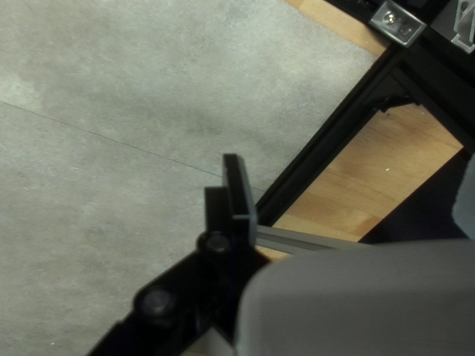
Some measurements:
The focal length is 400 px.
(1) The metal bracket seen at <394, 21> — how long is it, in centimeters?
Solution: 3.6 cm or so.
